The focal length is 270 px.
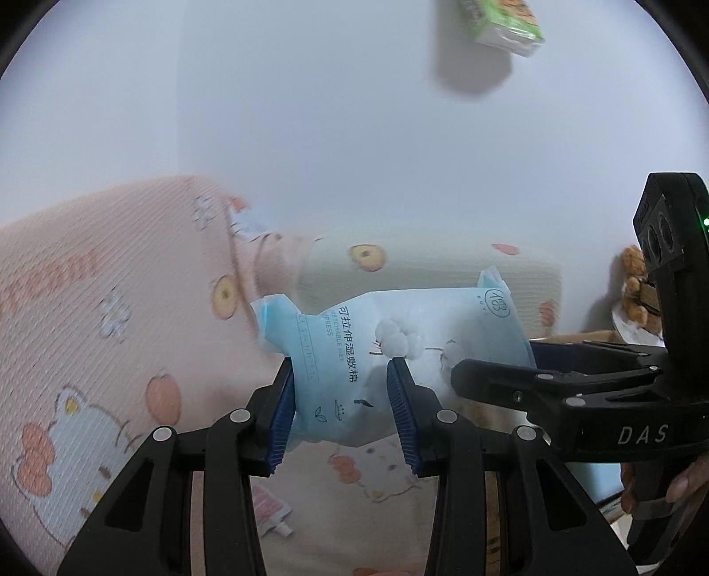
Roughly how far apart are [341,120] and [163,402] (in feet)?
1.914

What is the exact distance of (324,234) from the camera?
487 mm

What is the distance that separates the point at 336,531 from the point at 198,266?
44.9 centimetres

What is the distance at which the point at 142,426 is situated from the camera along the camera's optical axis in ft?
0.807

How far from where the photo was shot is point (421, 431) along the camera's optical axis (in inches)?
2.79

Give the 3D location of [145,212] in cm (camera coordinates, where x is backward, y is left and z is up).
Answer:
(-30.5, 30.0, 12.5)

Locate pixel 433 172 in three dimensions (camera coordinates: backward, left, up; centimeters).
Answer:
(-49.3, -17.2, 25.4)

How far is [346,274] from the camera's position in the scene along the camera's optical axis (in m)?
0.459

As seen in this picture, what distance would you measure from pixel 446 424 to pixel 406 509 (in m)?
0.320

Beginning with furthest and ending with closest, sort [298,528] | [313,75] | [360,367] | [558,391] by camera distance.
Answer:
[313,75]
[298,528]
[360,367]
[558,391]

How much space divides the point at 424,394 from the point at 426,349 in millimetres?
47

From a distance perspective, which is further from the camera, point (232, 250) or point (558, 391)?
point (232, 250)

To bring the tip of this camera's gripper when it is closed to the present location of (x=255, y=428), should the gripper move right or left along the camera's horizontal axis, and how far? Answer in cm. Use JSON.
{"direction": "left", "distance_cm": 2.9}

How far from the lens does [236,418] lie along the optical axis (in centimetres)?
7.5

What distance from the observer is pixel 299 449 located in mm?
374

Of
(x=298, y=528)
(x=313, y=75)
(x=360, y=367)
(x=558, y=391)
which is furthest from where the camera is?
(x=313, y=75)

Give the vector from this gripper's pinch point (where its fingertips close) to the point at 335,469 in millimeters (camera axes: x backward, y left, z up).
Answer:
(-213, 20, -216)

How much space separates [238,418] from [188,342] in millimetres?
358

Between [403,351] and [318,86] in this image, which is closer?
[403,351]

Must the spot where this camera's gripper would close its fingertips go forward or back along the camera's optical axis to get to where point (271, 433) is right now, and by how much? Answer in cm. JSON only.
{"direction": "back", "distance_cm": 5.7}

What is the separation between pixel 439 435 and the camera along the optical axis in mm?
69

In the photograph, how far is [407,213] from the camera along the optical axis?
0.531 meters

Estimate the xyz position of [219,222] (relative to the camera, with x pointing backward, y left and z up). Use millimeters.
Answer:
(-454, 240, 140)

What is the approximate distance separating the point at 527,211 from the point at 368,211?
0.372 meters

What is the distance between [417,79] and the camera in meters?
0.417

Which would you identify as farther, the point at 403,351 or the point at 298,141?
the point at 298,141

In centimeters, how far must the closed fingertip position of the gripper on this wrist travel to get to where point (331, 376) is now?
1.4
